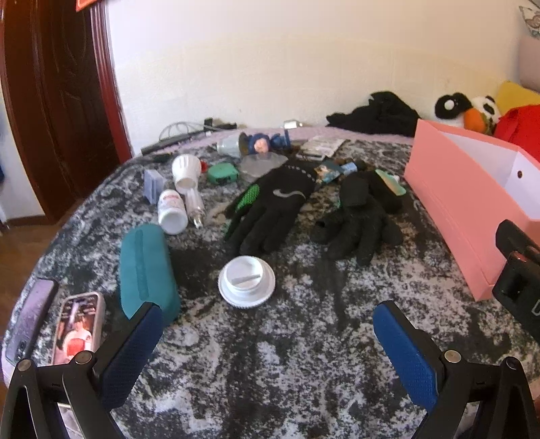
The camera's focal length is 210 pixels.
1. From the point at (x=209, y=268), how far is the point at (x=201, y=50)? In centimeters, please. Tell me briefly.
Close to 80.1 cm.
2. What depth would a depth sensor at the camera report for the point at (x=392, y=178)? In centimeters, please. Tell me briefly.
36.1 cm from the camera.
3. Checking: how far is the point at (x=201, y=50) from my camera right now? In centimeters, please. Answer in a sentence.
That's 61.0 cm.
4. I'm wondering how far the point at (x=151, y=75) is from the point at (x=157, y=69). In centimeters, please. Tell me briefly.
Looks like 3.5 cm.
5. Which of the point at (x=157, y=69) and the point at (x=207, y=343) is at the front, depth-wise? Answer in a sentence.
It looks like the point at (x=207, y=343) is nearer.
